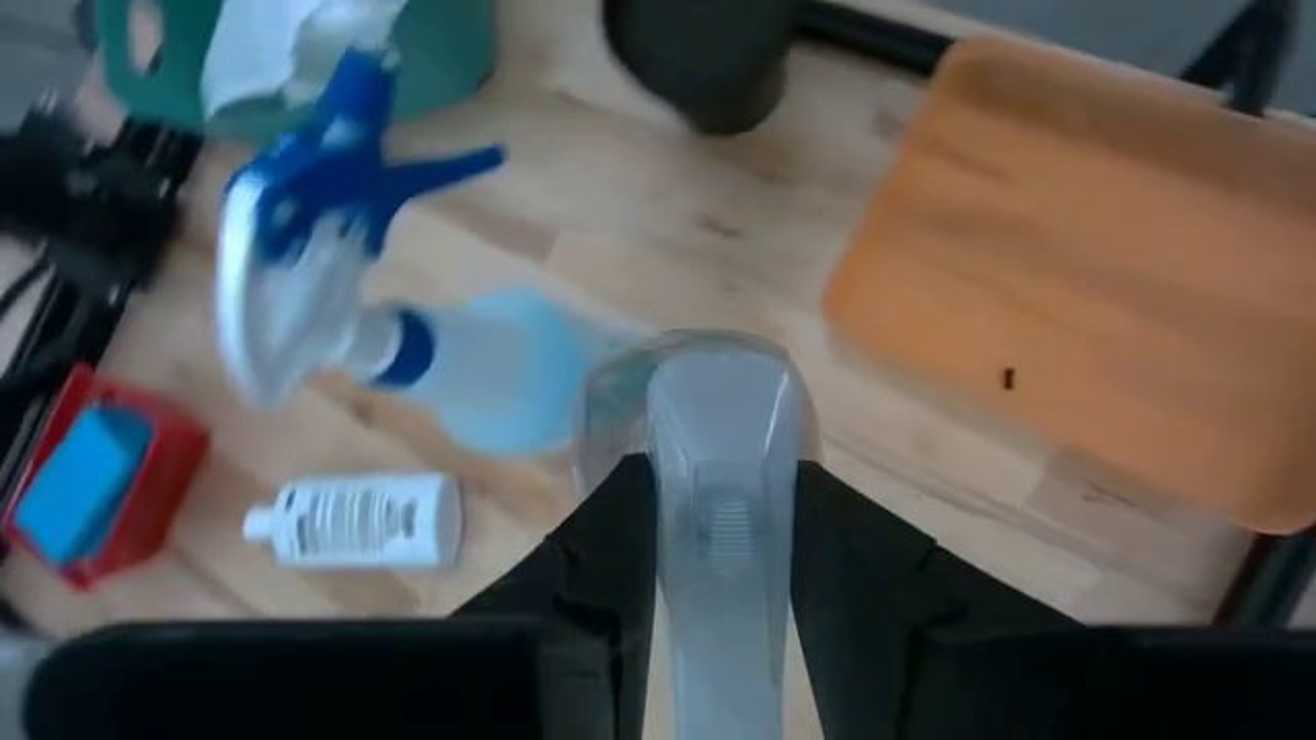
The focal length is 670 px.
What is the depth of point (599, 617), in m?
0.061
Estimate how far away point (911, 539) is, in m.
0.076
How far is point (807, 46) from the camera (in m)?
0.472
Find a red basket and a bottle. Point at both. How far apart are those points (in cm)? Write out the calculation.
Red basket: pixel (179, 440), depth ≈ 54.6 cm
Bottle: pixel (367, 521), depth ≈ 48.6 cm
Gap across the image ≈ 18.9 cm
Depth gap = 54.6 − 48.6 = 6.0 cm
Total distance = √(gap across the image² + depth gap²) = √(18.9² + 6.0²) = 19.8 cm
